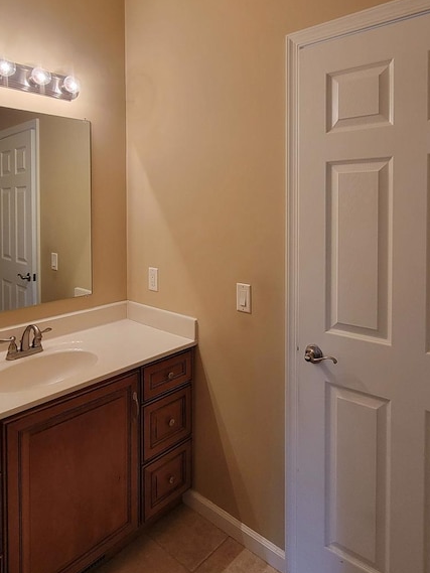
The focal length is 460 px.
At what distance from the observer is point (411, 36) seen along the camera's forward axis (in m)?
1.42

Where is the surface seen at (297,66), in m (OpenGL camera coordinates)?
(0.27, 0.73, -1.68)

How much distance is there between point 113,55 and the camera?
232 cm

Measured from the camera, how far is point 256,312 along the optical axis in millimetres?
1869

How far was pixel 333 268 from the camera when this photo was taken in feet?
5.22

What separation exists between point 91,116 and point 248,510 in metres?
1.94

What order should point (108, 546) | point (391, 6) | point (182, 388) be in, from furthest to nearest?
point (182, 388) > point (108, 546) > point (391, 6)

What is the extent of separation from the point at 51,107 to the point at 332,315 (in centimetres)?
150

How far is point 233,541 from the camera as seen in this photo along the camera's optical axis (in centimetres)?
198

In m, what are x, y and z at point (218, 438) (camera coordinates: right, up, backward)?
(0.01, -0.70, -2.06)

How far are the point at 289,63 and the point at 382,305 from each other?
89cm

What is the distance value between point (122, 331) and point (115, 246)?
1.49 feet

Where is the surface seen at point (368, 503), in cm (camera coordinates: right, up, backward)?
(52, -73, -152)

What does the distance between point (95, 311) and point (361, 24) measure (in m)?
1.57

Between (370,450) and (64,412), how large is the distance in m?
1.05

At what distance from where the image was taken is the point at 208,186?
2018mm

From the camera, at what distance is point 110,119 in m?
2.32

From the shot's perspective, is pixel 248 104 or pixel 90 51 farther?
pixel 90 51

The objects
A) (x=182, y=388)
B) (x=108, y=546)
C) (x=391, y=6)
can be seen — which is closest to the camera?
(x=391, y=6)

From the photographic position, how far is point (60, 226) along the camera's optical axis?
2.11 metres

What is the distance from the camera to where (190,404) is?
7.04 feet

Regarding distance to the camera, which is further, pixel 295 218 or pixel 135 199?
pixel 135 199

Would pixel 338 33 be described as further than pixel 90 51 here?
No
